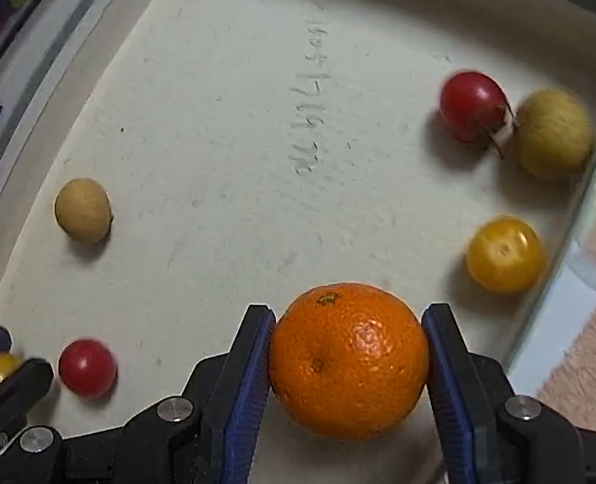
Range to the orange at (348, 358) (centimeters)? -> 10.1 cm or so.
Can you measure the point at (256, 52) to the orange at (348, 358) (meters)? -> Just about 0.129 m.
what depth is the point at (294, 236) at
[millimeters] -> The camera is 160 mm from the point at (294, 236).
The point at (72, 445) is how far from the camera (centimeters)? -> Around 7.8 cm.
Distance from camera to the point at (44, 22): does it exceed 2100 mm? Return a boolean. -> False
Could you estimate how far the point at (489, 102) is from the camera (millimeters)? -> About 127 mm from the camera.
